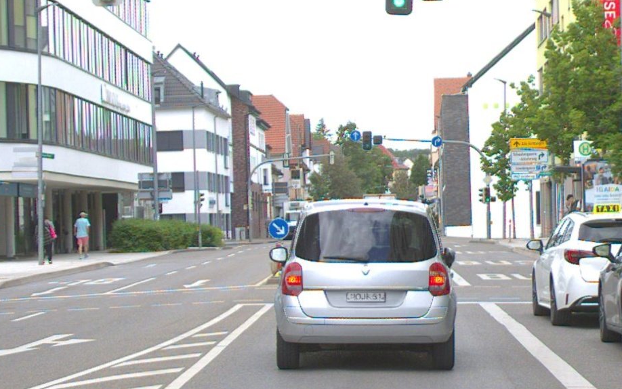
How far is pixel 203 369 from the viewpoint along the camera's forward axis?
2083 centimetres

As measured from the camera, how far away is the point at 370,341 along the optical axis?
20495mm

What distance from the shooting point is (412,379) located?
65.4 feet

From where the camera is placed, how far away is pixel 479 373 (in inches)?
822

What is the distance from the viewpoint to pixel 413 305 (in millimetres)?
20332

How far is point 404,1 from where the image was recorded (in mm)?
42839

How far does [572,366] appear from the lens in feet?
70.8

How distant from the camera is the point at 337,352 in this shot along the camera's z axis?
21.0m

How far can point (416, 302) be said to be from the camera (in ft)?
66.9
